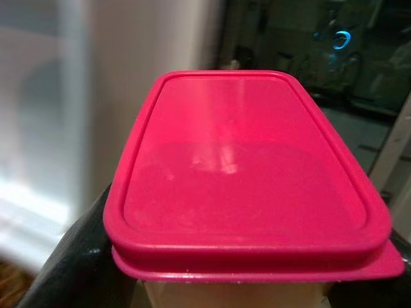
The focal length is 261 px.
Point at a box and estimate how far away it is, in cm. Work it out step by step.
Location: (247, 173)
Edge pixels: (114, 176), (367, 176)
Span in pixels = 367 - 114 = 253 px
Real span ≈ 6.0 cm
Depth = focal length * real span / span in pixels = 261 * 6.0 / 253 = 6.2 cm
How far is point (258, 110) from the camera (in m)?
0.082
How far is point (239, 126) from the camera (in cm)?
7.6
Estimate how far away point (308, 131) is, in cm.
7.3
